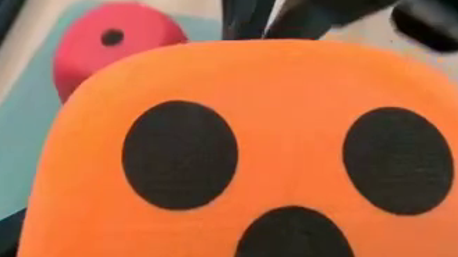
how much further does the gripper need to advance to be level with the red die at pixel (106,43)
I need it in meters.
~0.211 meters
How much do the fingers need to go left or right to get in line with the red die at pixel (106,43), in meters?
Left 0.087 meters
